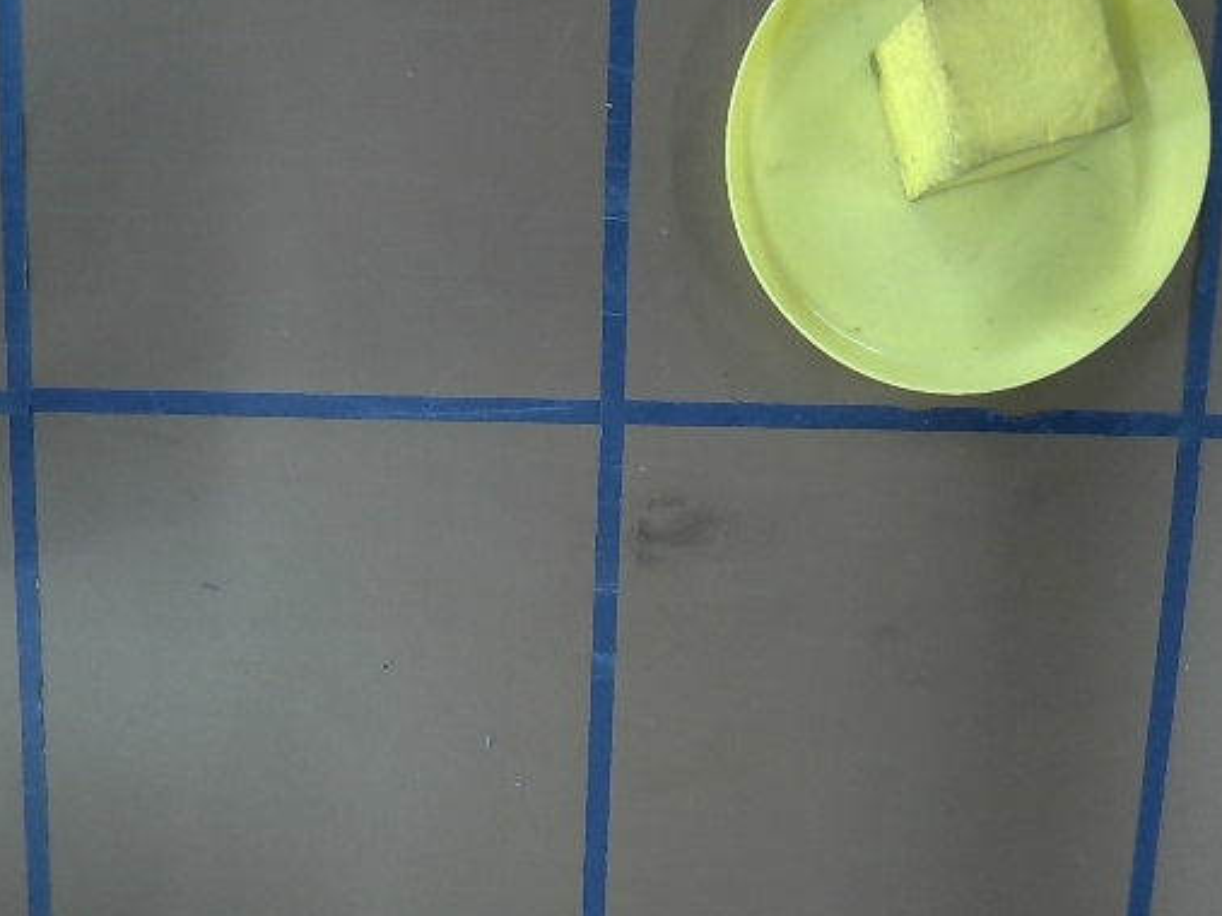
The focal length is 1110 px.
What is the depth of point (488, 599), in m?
0.468
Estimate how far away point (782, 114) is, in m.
0.434
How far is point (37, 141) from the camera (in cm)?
44.1
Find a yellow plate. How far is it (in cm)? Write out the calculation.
Pixel: (979, 288)
Edge pixels: (729, 188), (1201, 188)
Apparent span = 1201 - 729 = 472 px
Actual span: about 18.1 cm
Depth = focal length * actual span / apparent span = 1110 * 18.1 / 472 = 42.6 cm
